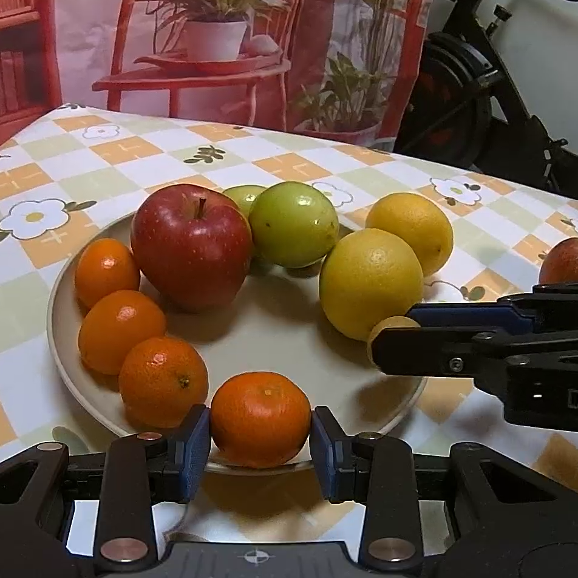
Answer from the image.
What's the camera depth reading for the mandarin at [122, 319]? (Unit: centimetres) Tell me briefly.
Close to 19.7cm.
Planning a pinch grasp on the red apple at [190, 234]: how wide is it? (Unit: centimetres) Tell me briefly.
Roughly 6.2cm.
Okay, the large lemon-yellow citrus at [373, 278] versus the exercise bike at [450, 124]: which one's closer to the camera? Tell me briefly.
It's the large lemon-yellow citrus.
